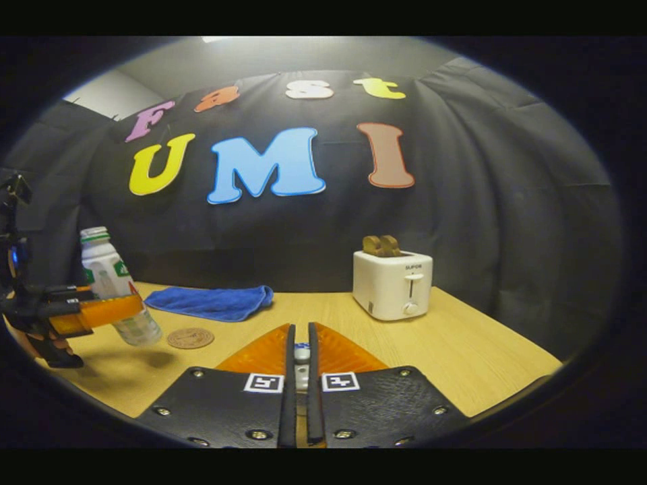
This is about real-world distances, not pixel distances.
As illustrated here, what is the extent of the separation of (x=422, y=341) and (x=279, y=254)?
44.1 centimetres

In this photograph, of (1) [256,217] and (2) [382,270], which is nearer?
(2) [382,270]

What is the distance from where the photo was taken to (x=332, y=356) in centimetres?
9.2

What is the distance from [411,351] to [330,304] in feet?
0.879

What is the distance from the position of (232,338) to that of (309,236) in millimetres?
353

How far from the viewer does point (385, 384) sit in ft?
0.188

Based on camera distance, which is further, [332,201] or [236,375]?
[332,201]

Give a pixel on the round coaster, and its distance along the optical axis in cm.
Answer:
[191,337], 27.5 cm

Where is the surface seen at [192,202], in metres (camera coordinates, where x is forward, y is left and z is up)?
(0.534, 0.403, 0.155)

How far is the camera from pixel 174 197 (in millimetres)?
530

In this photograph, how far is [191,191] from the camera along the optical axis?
531mm

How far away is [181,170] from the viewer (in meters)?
0.524

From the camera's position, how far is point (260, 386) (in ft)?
0.182

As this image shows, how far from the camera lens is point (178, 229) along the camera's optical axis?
0.540 m

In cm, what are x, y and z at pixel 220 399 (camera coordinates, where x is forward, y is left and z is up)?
(4.2, 3.2, -6.2)

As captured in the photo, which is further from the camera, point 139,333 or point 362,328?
point 362,328

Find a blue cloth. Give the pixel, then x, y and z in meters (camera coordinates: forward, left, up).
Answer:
(211,302), at (0.415, 0.263, -0.162)

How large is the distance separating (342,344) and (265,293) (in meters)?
0.407

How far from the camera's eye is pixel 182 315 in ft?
1.209
